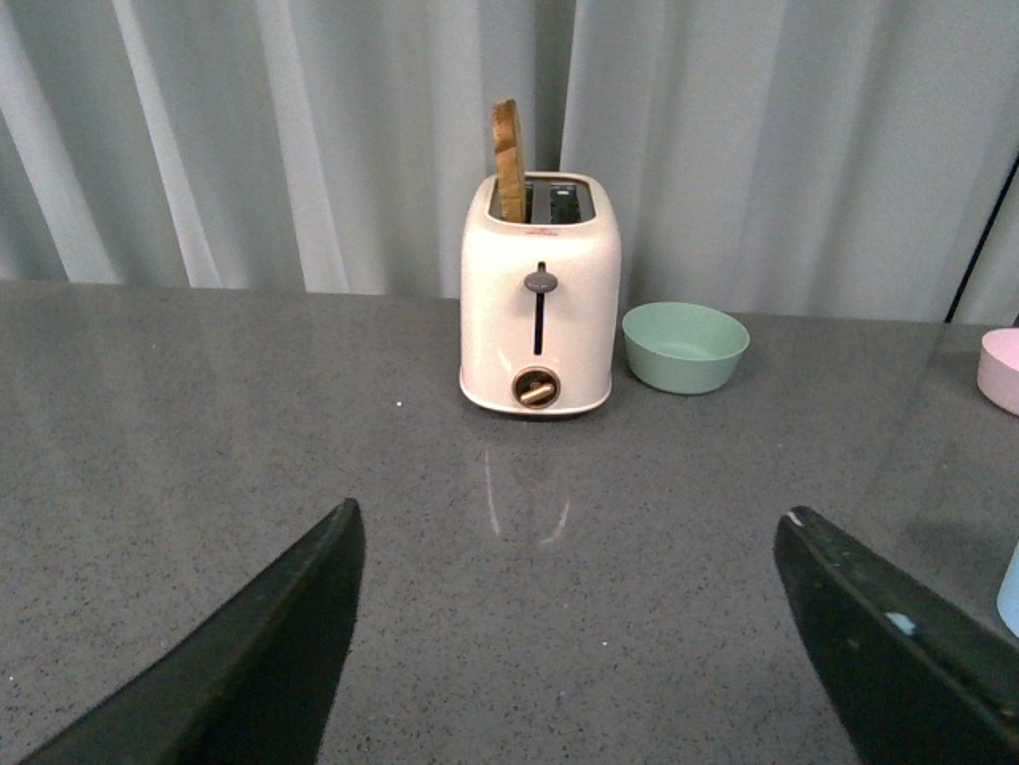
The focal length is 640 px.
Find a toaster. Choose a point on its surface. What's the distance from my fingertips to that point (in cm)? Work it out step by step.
Where the fingertips would meet: pixel (564, 525), depth ≈ 10.2 cm
Toaster: pixel (538, 279), depth ≈ 45.2 cm
Forward = object depth − fingertip depth = 45.2 − 10.2 = 35.0 cm
Right of the fingertips ≈ 1.2 cm
Down from the fingertips ≈ -10.1 cm
Total distance = √(forward² + right² + down²) = √(35.0² + 1.2² + (-10.1)²) = 36.4 cm
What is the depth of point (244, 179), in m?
0.72
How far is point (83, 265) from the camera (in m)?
0.78
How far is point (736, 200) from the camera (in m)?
0.67
